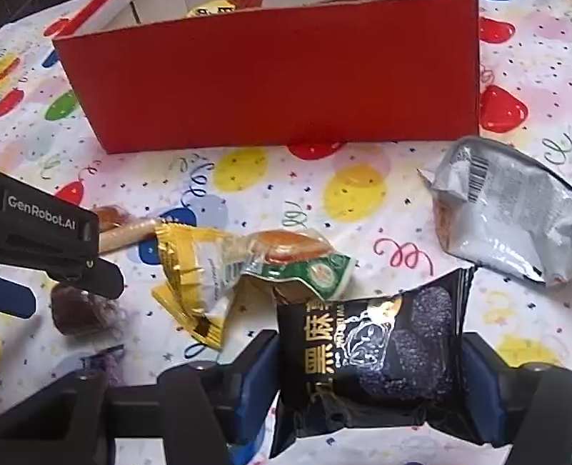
At which pixel can you see a red box, and how far away, in inches? -> (283, 76), 12.2 inches
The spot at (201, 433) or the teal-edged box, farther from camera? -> Not visible.
depth of the spot at (530, 428) -> 2.7 inches.
